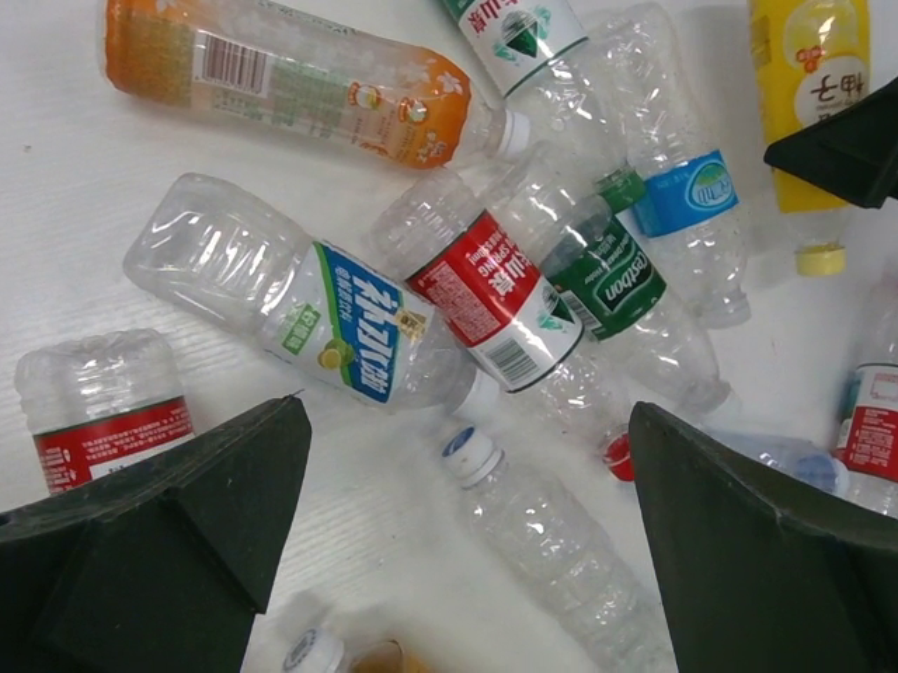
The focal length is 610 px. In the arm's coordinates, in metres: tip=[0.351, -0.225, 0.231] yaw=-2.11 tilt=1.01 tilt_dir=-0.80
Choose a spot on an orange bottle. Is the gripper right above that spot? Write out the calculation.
Orange bottle: at (291, 77)
Where the gripper would land: (351, 398)
Offset right in the picture ≈ -0.034 m
Offset up in the picture ≈ 0.159 m
Picture right, in the arm's axes = (cos(yaw), sin(yaw)) = (cos(-2.11), sin(-2.11)) = (-0.513, -0.858)
Picture up, in the arm's axes = (-sin(yaw), cos(yaw)) = (0.858, -0.513)
Move = offset right · picture right + offset up · picture up = -0.034 · (-0.513, -0.858) + 0.159 · (0.858, -0.513) = (0.154, -0.052) m
New position = tip + move = (0.351, -0.225) + (0.154, -0.052) = (0.505, -0.277) m
Distance to move = √(0.154² + (-0.052)²) = 0.163 m
Lined up (within 0.02 m)? 0.163 ≥ 0.02, so no
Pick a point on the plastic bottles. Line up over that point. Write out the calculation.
Plastic bottles: at (488, 297)
Where the gripper would land: (351, 398)
Offset right in the picture ≈ 0.072 m
Offset up in the picture ≈ 0.056 m
Picture right, in the arm's axes = (cos(yaw), sin(yaw)) = (cos(-2.11), sin(-2.11)) = (-0.513, -0.858)
Picture up, in the arm's axes = (-sin(yaw), cos(yaw)) = (0.858, -0.513)
Move = offset right · picture right + offset up · picture up = 0.072 · (-0.513, -0.858) + 0.056 · (0.858, -0.513) = (0.011, -0.091) m
New position = tip + move = (0.351, -0.225) + (0.011, -0.091) = (0.362, -0.316) m
Distance to move = √(0.011² + (-0.091)²) = 0.092 m
Lined up to begin with (within 0.02 m)? 0.092 ≥ 0.02, so no
